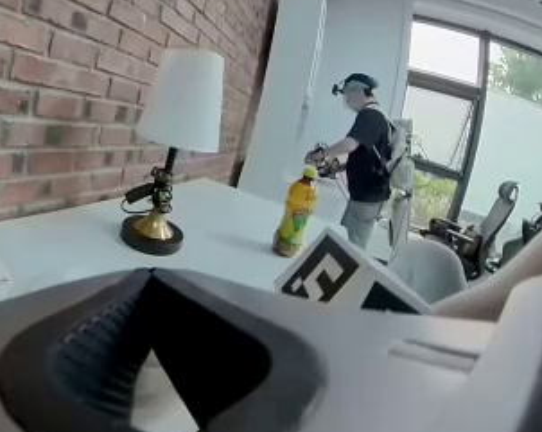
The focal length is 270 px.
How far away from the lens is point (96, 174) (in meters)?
0.55

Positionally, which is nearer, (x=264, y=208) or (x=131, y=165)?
(x=131, y=165)

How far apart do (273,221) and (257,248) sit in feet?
0.82

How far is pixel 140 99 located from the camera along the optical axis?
601mm

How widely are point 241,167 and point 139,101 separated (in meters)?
1.37

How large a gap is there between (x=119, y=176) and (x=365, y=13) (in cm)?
309.5

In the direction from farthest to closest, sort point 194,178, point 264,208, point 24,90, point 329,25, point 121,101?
point 329,25
point 194,178
point 264,208
point 121,101
point 24,90

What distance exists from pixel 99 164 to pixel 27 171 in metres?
0.20

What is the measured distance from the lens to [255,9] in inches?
47.89

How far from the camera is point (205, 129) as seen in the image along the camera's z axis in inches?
17.05

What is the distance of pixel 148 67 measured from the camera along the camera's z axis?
57.6 centimetres

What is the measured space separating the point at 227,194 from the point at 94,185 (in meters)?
0.56

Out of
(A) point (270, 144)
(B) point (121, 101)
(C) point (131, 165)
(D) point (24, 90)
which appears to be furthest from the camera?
(A) point (270, 144)

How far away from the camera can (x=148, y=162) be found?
0.76 meters

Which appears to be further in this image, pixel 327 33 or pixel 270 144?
pixel 327 33

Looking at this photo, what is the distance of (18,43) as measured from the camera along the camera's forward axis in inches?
9.10

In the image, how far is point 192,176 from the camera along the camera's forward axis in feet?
3.76

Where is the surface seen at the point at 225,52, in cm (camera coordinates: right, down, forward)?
(-15.2, -68.6, 102.0)

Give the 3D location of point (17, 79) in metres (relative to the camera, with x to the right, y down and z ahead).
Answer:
(-0.387, -0.202, 0.259)

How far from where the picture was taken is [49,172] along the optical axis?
40.5cm

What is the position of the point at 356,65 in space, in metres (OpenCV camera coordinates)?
(0.974, -1.458, 2.666)

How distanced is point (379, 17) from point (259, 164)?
2.30 meters

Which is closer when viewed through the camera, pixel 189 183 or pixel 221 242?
pixel 221 242
